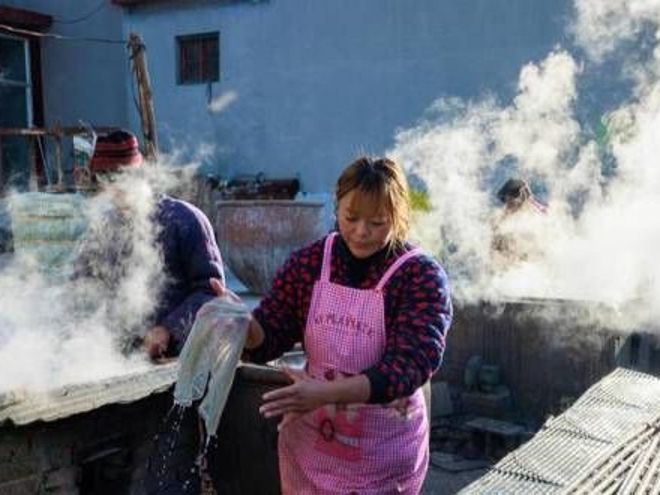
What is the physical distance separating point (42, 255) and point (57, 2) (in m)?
10.6

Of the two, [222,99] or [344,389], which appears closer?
[344,389]

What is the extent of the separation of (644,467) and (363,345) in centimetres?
113

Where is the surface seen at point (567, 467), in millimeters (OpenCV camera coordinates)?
(1035, 958, 3291)

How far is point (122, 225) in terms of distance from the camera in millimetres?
3575

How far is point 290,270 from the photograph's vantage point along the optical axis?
2316 mm

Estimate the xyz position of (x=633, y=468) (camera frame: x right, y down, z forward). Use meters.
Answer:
(1.01, 0.74, 2.52)

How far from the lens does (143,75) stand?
35.3 feet

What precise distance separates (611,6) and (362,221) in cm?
1040

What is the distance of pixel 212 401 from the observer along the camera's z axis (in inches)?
93.0

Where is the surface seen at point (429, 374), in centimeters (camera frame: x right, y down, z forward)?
(27, 34, 204)

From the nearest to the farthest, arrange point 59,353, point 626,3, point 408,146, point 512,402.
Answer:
point 59,353 < point 512,402 < point 626,3 < point 408,146

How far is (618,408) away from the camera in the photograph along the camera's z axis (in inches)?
157

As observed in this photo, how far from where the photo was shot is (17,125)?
1737 cm

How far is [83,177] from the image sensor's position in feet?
14.9

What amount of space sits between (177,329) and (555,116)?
863 centimetres

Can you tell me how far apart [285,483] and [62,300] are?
2.13m

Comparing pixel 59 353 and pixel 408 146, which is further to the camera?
pixel 408 146

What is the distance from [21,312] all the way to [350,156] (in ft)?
32.3

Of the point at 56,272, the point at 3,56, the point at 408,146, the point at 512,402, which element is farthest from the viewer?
the point at 3,56

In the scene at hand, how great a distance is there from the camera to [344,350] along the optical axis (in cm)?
218

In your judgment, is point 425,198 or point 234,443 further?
point 425,198

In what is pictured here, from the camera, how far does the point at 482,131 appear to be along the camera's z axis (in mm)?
12355
